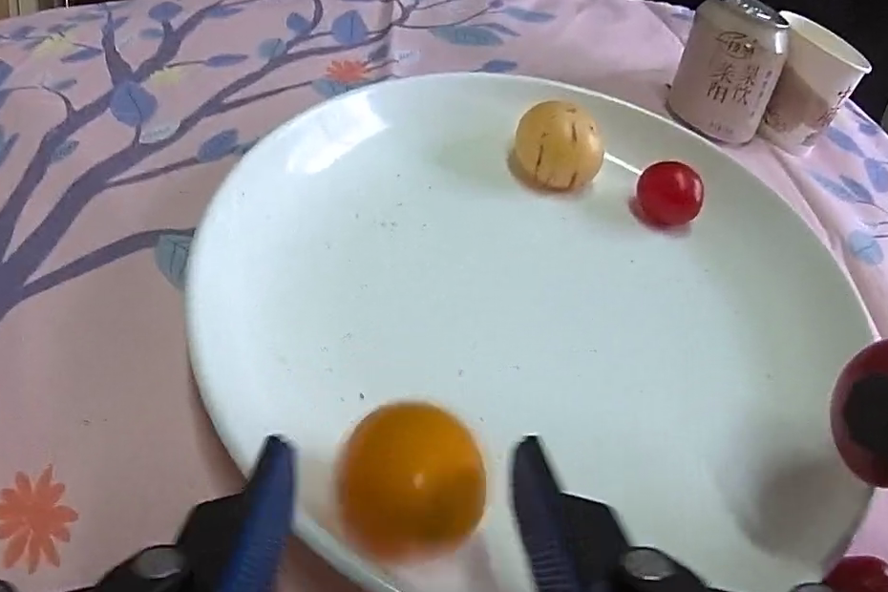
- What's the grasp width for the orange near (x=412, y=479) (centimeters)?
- 3.3 centimeters
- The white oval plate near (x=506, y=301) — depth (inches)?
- 8.4 inches
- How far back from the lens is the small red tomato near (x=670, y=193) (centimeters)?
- 23.8 centimeters
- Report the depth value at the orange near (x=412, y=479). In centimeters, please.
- 12.0 centimeters
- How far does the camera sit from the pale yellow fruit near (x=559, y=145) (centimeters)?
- 24.3 centimeters
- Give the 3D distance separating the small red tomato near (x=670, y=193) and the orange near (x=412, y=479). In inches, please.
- 7.4 inches
